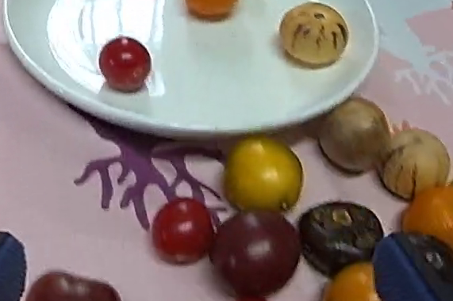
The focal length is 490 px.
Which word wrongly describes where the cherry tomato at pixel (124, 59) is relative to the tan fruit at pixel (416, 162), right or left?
Right
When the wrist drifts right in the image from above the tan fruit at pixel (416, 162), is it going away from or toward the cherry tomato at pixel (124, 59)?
Away from
